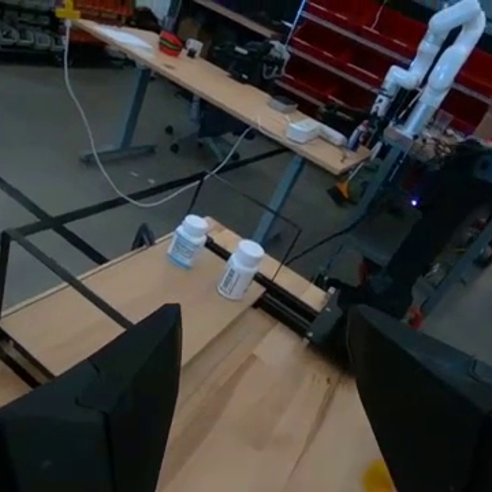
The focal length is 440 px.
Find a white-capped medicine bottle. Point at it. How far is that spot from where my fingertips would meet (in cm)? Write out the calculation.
Where the fingertips would meet: at (269, 327), depth ≈ 11.0 cm
White-capped medicine bottle: at (242, 267), depth ≈ 70.6 cm
Ahead = object depth − fingertip depth = 70.6 − 11.0 = 59.6 cm
Right of the fingertips ≈ 1.3 cm
Down from the fingertips ≈ 0.8 cm
Straight-line distance = √(ahead² + right² + down²) = √(59.6² + 1.3² + 0.8²) = 59.6 cm
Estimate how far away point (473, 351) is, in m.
2.710
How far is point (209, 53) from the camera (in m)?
3.082
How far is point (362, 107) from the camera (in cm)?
470.7
